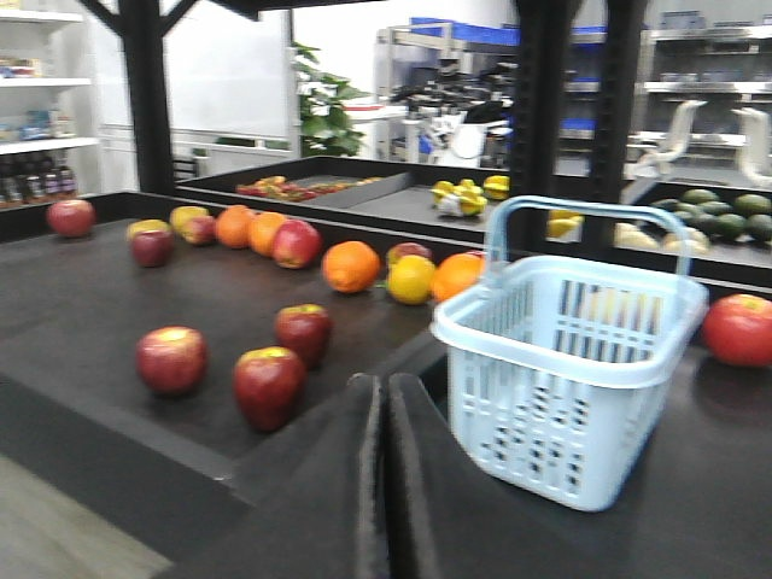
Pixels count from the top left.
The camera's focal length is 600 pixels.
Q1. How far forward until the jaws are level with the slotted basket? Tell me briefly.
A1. Still 0.290 m.

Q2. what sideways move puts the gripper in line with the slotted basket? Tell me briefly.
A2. Roughly 0.141 m to the right for the slotted basket.

